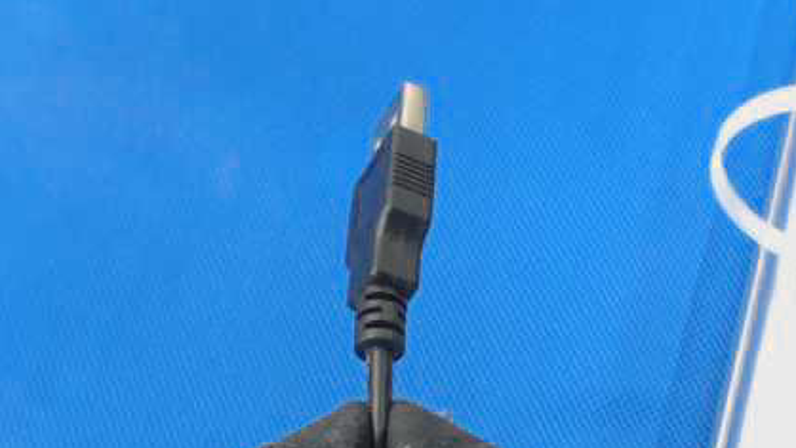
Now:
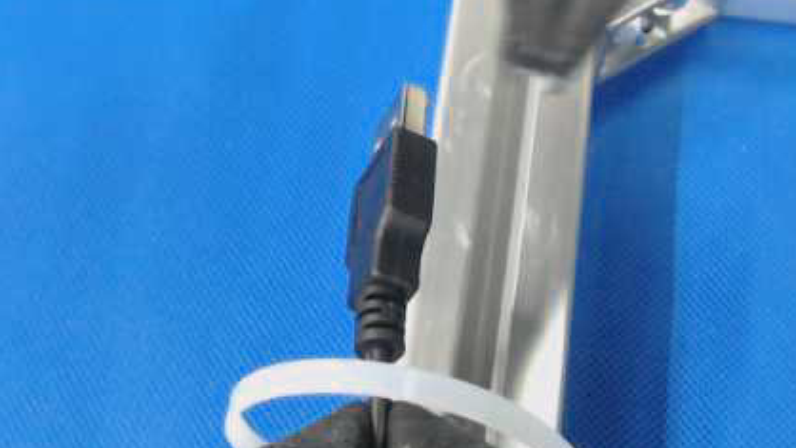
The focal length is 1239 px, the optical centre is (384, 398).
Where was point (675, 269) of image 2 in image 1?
out of view
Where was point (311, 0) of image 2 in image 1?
out of view
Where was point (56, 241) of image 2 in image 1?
[470, 36]
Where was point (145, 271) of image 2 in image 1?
[547, 71]
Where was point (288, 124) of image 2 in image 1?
out of view
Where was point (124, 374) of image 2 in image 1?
[527, 152]
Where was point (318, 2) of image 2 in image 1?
out of view
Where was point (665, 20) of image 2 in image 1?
out of view
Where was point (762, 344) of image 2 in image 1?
out of view
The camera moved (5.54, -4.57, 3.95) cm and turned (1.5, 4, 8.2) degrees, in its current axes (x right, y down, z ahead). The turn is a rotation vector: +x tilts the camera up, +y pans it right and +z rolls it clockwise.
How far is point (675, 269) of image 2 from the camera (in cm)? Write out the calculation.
Same point in image 1: out of view, so can't triangulate
Estimated depth: about 25.2 cm
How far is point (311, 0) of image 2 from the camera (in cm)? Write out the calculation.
Same point in image 1: out of view, so can't triangulate
Estimated depth: about 28.5 cm
